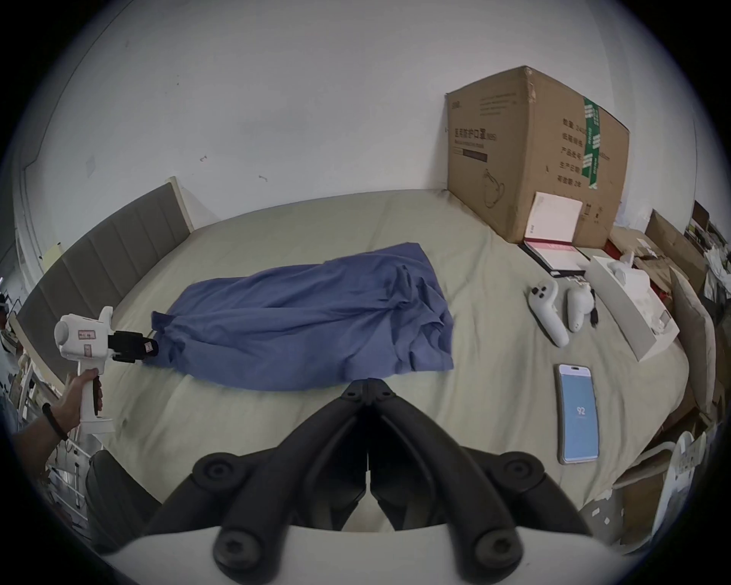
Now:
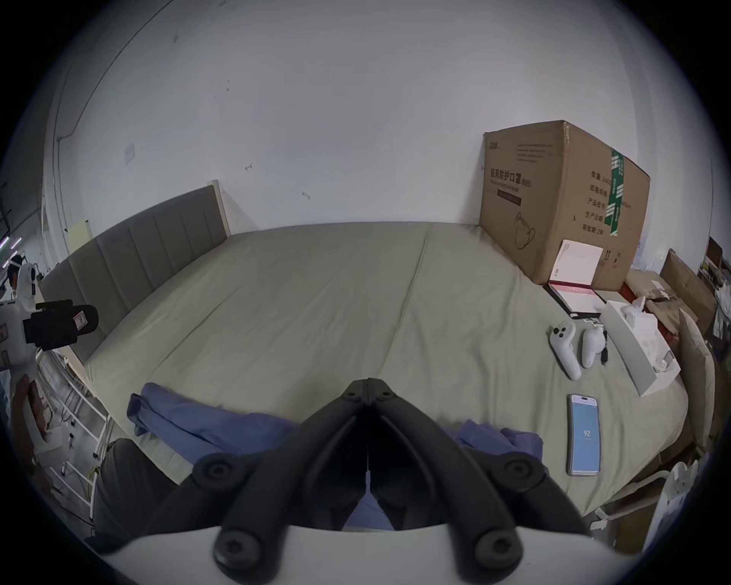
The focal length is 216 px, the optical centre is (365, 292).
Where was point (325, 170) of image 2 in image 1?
[279, 149]
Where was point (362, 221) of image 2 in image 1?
[323, 197]
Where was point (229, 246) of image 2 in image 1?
[191, 241]
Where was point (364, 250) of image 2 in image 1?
[321, 225]
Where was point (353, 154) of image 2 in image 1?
[307, 129]
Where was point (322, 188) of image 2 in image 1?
[278, 168]
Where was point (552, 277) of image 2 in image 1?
[527, 234]
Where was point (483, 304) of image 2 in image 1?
[449, 267]
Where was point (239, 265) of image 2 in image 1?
[198, 259]
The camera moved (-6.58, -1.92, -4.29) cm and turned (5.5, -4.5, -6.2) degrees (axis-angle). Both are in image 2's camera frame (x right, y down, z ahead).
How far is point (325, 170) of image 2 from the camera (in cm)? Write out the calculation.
Match in image 1: (279, 149)
Lens distortion: too large to triangulate
Depth by eye ≈ 97.7 cm
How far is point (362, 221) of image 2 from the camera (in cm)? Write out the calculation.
Match in image 1: (323, 197)
Lens distortion: too large to triangulate
Depth by eye ≈ 111.4 cm
